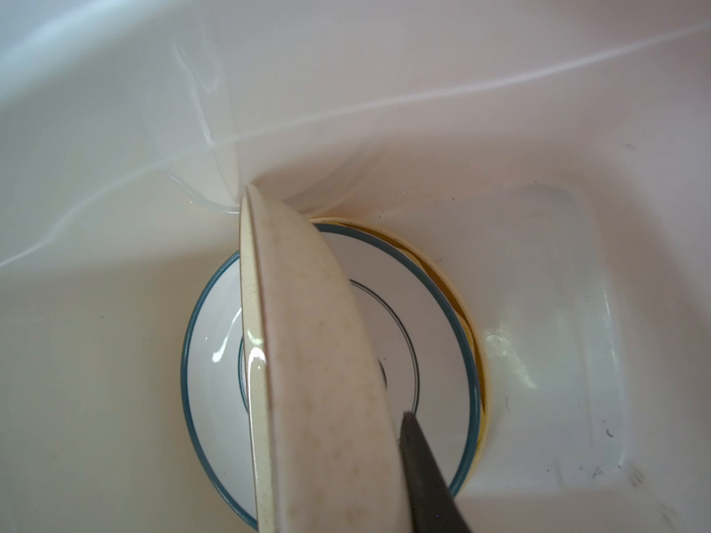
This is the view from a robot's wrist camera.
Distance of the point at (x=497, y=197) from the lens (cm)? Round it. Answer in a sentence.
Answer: Along the camera's viewing axis, the point at (x=497, y=197) is 18 cm out.
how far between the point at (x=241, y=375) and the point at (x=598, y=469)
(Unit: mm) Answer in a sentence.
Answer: Measured in 3D, the distance from the point at (x=241, y=375) to the point at (x=598, y=469) is 233 mm.
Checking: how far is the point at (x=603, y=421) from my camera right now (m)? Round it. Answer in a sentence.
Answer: The camera is separated from the point at (x=603, y=421) by 0.18 m.
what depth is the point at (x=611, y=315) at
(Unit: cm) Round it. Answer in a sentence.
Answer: The camera is separated from the point at (x=611, y=315) by 17 cm.
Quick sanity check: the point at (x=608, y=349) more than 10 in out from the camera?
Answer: No.
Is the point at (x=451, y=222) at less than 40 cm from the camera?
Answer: Yes.
